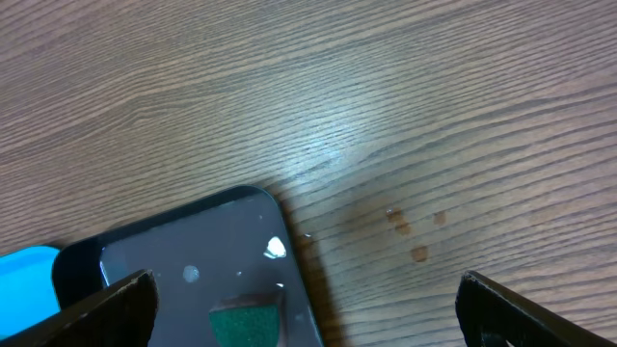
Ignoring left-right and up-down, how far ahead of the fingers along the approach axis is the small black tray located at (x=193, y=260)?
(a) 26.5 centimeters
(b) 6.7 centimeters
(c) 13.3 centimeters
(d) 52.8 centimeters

(c)

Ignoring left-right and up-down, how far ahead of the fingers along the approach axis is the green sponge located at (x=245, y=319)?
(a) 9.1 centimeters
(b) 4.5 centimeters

(a)

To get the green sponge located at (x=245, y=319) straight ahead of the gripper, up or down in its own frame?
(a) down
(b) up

(a)

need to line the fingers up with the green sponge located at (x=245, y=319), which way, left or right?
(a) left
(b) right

(a)

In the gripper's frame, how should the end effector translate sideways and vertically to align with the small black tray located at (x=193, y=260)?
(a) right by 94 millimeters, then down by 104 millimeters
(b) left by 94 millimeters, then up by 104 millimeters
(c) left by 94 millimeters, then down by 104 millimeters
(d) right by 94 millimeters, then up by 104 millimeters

(c)

